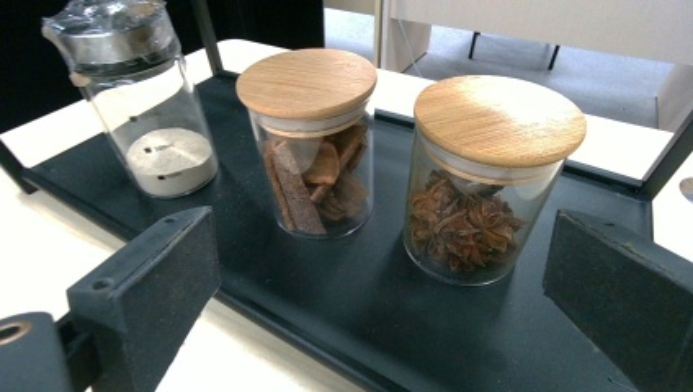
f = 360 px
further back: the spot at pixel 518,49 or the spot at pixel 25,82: the spot at pixel 518,49
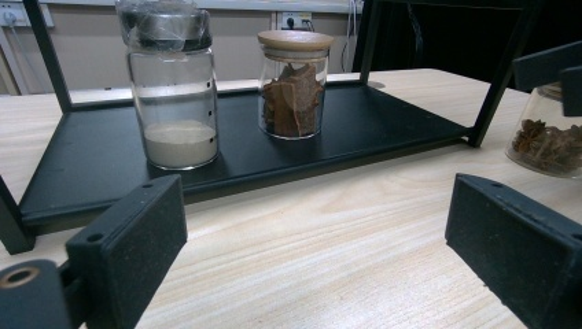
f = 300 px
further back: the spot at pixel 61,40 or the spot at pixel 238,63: the spot at pixel 238,63
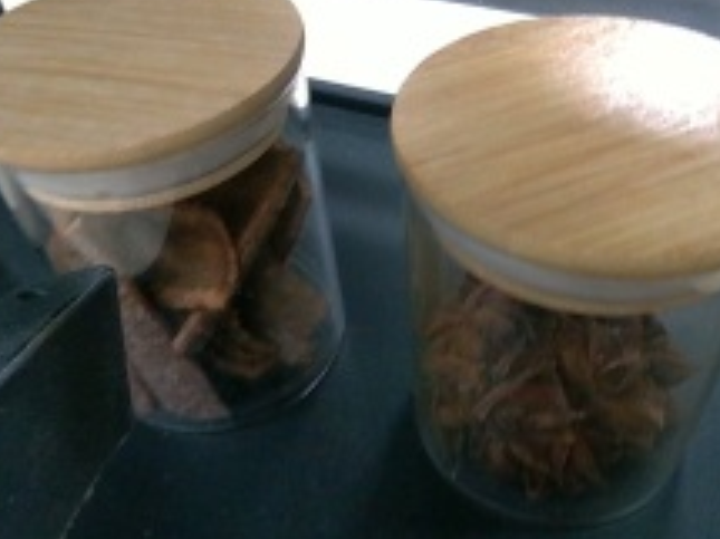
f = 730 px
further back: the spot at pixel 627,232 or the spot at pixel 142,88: the spot at pixel 142,88
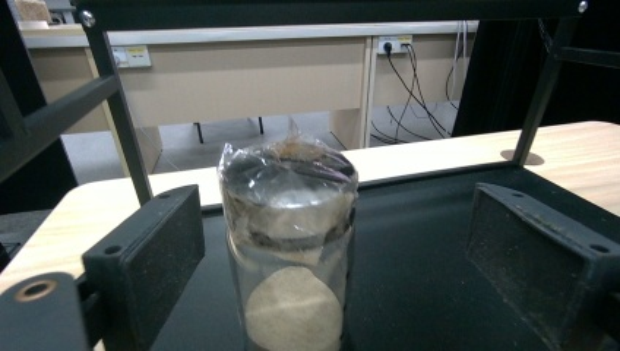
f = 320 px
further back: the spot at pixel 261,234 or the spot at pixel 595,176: the spot at pixel 595,176
